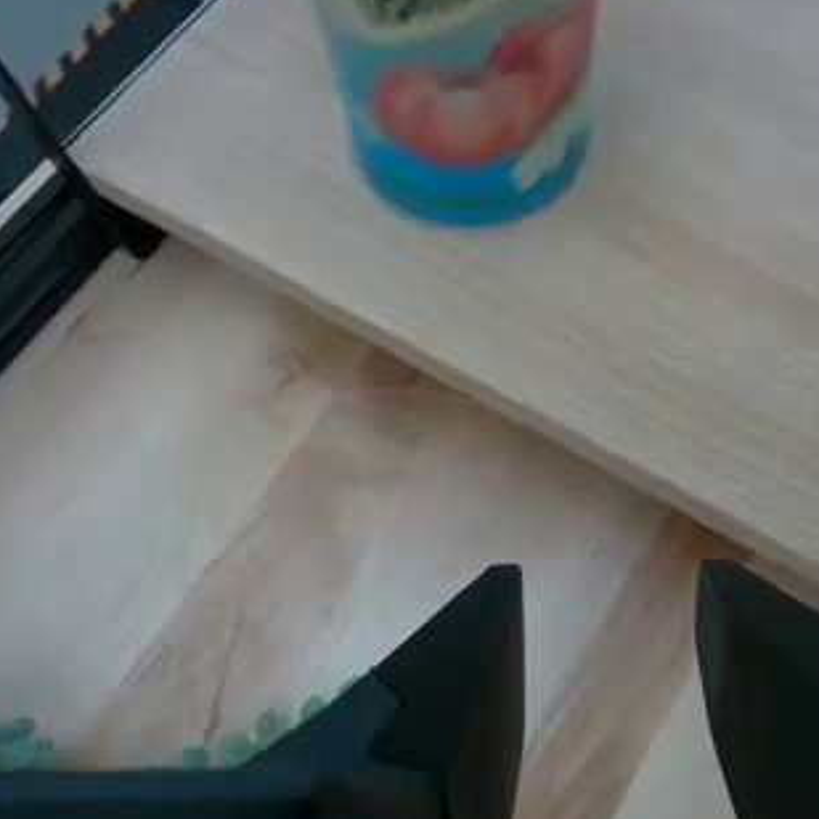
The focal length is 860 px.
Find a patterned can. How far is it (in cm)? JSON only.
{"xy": [459, 41], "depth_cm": 18.1}
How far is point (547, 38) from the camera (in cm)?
18.8
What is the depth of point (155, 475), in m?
0.256
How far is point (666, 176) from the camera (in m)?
0.241
